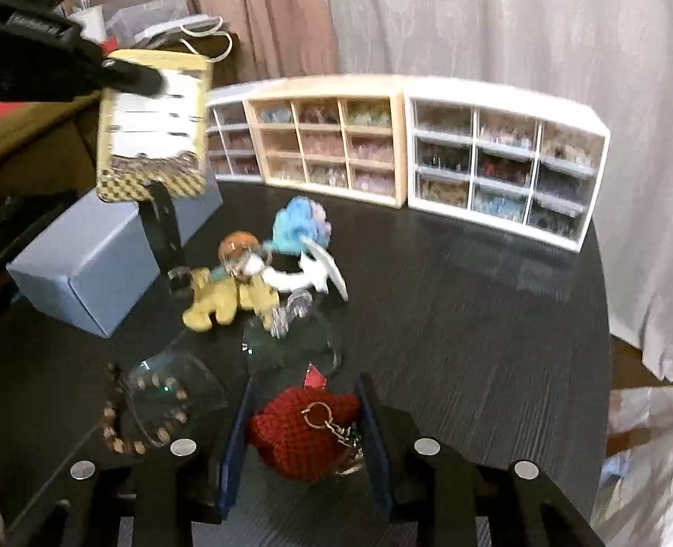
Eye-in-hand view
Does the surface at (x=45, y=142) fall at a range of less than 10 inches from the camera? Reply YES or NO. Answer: NO
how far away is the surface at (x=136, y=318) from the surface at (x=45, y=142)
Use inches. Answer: 15.7 inches
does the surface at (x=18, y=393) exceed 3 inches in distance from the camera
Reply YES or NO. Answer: YES
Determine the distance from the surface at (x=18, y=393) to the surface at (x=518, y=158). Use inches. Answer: 19.6 inches
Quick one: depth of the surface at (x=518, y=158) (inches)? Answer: 9.8 inches
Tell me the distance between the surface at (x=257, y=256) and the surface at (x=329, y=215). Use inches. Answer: 4.3 inches
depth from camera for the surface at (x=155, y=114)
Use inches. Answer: 6.6 inches
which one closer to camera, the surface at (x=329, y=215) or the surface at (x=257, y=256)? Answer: the surface at (x=257, y=256)
